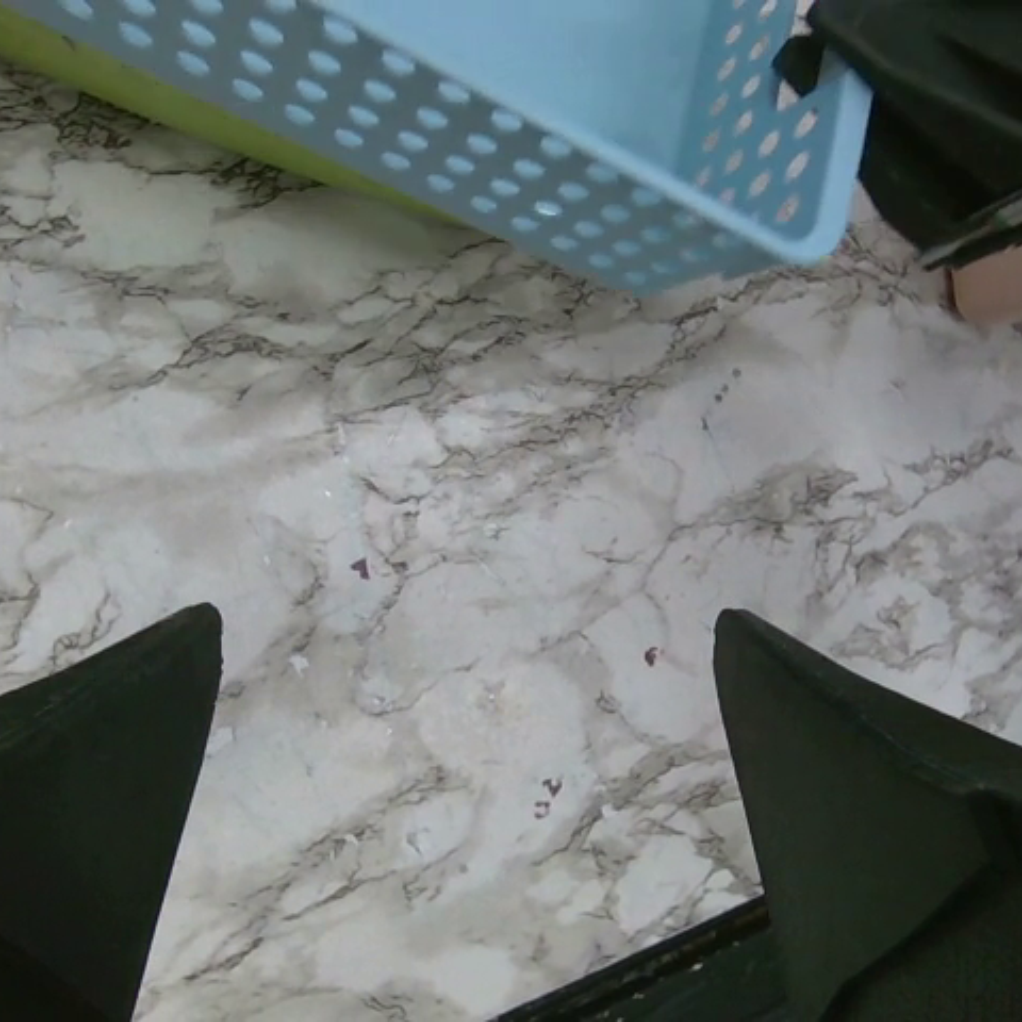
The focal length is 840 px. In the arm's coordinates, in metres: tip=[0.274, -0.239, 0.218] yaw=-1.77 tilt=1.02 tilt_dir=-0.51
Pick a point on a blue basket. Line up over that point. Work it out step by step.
Blue basket: pixel (588, 154)
Spot straight below the gripper: (263, 602)
Gap right in the image ≈ 0.050 m
Gap up in the image ≈ 0.117 m
Image right, in the arm's axes = (cos(yaw), sin(yaw)) = (cos(-1.77), sin(-1.77)) = (-0.198, -0.980)
Image up, in the arm's axes = (-sin(yaw), cos(yaw)) = (0.980, -0.198)
Move = gap right × image right + gap up × image up = 0.050 × (-0.198, -0.980) + 0.117 × (0.980, -0.198) = (0.105, -0.072) m
Target = tip + move = (0.274, -0.239) + (0.105, -0.072) = (0.379, -0.311) m
Length of the move = √(0.105² + (-0.072)²) = 0.127 m
Lined up already (within 0.02 m)? 0.127 ≥ 0.02, so no
